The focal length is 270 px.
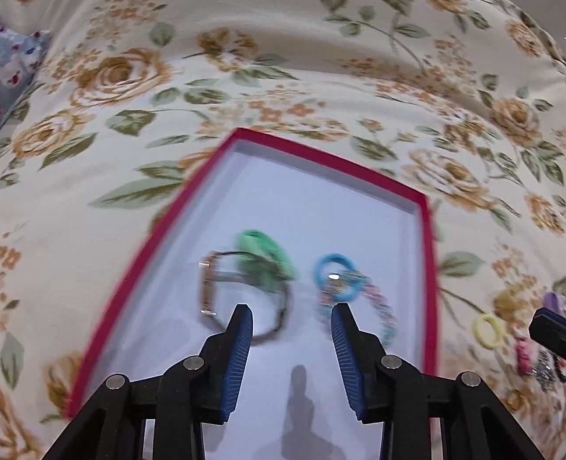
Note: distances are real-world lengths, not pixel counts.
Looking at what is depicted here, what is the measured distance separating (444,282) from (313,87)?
13.85 inches

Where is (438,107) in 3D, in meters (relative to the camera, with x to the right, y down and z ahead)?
(0.313, -0.255, 0.446)

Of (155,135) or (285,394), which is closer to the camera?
(285,394)

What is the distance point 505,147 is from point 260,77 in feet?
1.819

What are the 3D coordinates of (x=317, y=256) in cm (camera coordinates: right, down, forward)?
(2.8, 2.2, 22.0)

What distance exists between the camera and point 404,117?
0.398 metres

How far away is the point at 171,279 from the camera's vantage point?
18.5 cm

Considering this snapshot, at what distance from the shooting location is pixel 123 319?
0.151 m

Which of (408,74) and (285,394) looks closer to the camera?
(285,394)

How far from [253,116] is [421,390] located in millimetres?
356

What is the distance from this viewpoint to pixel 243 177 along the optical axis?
26.0 cm

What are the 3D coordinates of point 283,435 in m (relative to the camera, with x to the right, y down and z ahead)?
(-0.001, 0.128, 0.134)

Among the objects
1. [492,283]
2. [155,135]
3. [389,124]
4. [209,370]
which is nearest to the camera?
[209,370]

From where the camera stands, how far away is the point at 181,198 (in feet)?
0.658

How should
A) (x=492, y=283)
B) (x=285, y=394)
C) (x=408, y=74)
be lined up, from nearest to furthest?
(x=285, y=394), (x=492, y=283), (x=408, y=74)

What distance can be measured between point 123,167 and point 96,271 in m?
0.130

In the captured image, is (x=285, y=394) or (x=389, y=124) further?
(x=389, y=124)

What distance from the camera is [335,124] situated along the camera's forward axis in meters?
0.354

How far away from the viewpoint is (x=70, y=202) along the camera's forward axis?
0.221 metres

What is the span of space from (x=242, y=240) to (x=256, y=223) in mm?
29

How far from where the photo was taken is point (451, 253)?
0.249 meters

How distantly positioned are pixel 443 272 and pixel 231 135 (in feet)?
0.826

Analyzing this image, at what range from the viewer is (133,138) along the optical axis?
296 millimetres
